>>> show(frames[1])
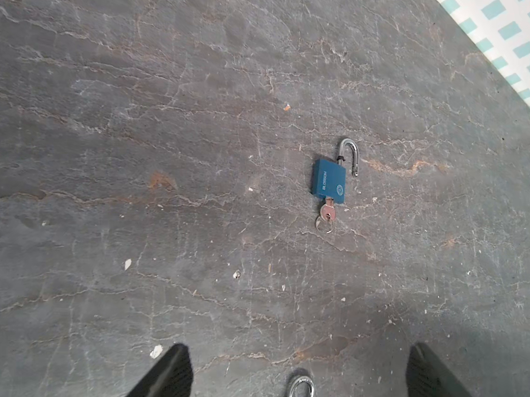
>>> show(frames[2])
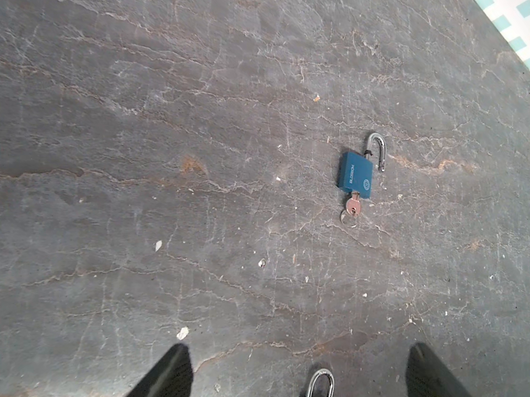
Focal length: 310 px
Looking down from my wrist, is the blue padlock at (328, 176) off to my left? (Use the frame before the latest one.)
No.
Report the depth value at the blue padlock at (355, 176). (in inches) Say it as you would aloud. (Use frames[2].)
Twelve inches.
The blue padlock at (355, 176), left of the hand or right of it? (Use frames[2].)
Right.
